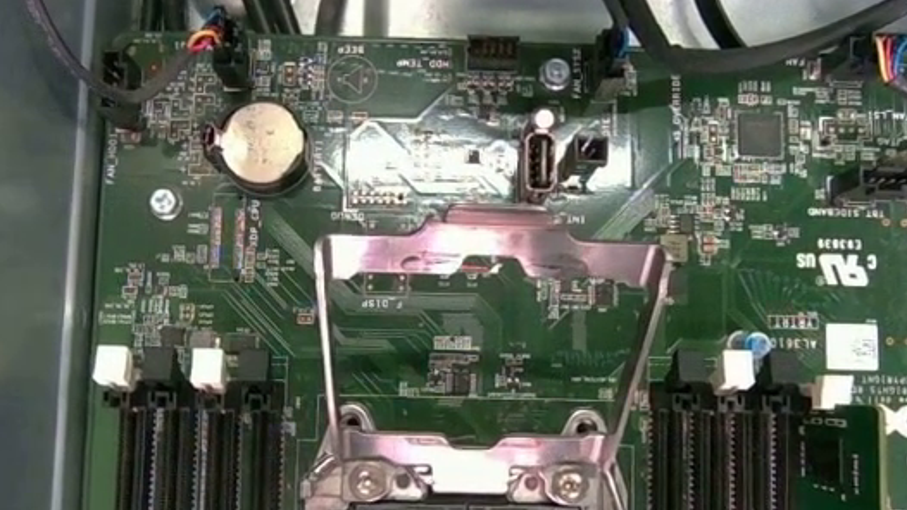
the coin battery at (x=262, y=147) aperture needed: 0.8 inches
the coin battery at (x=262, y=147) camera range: 6.3 inches
